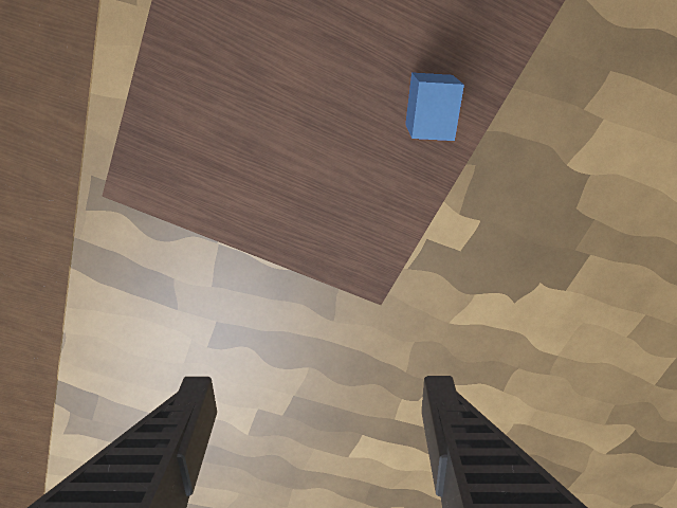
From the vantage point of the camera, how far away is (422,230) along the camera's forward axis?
43.4cm

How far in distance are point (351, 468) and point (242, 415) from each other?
145mm

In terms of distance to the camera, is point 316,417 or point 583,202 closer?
point 583,202

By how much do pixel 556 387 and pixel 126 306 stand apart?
438mm

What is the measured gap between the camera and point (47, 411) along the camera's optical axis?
1536 mm

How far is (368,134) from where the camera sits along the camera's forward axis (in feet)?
1.30

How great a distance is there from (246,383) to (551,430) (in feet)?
1.10

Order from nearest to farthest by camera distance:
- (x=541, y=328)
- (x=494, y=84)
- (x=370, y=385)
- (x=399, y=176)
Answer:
1. (x=494, y=84)
2. (x=399, y=176)
3. (x=541, y=328)
4. (x=370, y=385)

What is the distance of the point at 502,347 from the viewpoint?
1.633 ft

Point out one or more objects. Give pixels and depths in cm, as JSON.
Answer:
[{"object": "block", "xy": [434, 106], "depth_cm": 34.6}]

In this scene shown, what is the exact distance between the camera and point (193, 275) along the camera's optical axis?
1.504 ft

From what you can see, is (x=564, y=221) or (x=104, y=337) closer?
(x=564, y=221)

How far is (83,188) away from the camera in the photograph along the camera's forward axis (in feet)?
1.37

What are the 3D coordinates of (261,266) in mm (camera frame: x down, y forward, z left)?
(11, 454, 69)

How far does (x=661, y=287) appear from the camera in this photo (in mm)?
464

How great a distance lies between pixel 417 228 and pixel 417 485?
0.34 metres

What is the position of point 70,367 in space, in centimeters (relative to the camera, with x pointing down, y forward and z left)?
(11.5, 51.0, 27.1)

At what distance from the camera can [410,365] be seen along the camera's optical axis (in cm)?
50.9
